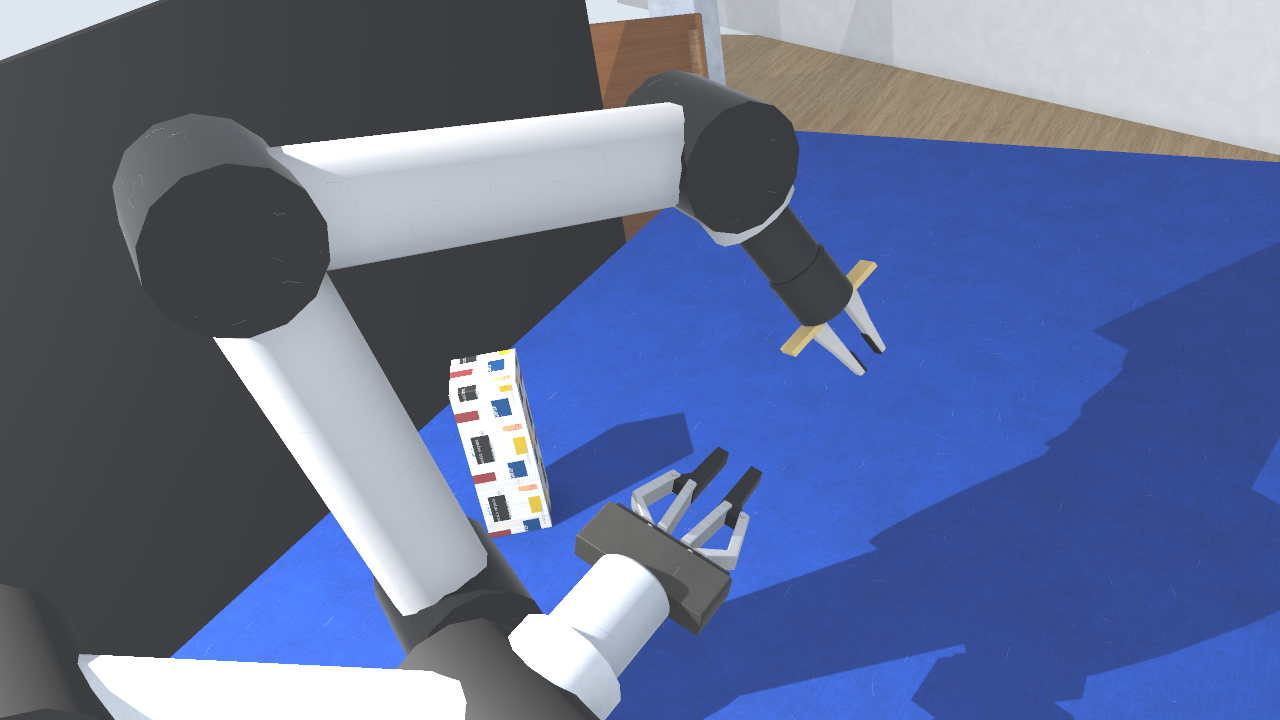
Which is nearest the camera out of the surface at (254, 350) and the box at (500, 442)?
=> The surface at (254, 350), by the look of it.
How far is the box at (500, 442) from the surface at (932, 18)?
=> I'd say 371.4 centimetres.
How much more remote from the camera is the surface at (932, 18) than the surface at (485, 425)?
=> Approximately 319.6 centimetres.
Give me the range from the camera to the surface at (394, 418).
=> Its depth is about 75.3 centimetres.
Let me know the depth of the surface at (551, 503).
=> It's roughly 120.1 centimetres from the lens.
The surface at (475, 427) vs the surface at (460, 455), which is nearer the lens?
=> The surface at (475, 427), I think.
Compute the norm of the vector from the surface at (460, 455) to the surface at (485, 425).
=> Around 22.5 centimetres, point to point.
